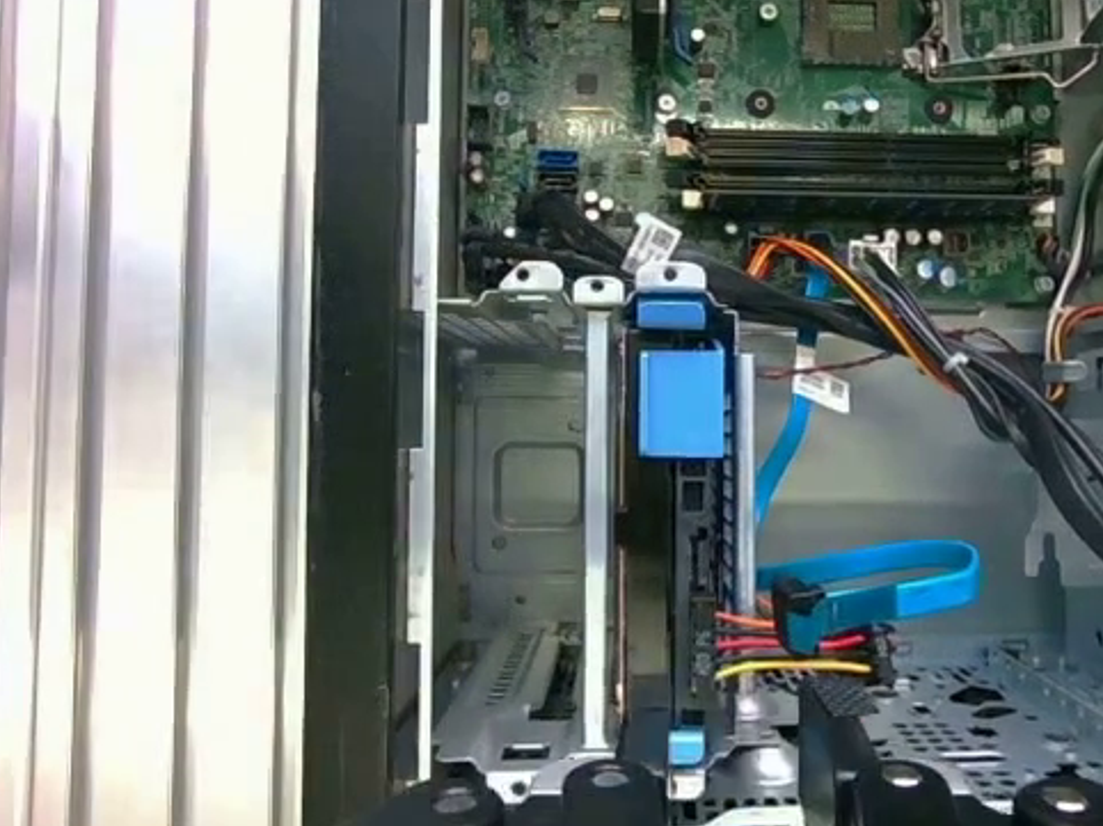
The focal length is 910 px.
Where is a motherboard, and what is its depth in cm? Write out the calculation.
Location: (774, 19)
Edges: (470, 47), (1062, 57)
Size in pixels = √((1062 − 470)² + (57 − 47)²) = 592 px
Actual size ≈ 23.8 cm
Depth = focal length × actual size ÷ size in pixels = 910 × 23.8 ÷ 592 = 36.6 cm
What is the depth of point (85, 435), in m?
0.366
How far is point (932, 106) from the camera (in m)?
0.377
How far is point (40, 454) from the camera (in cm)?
36.4
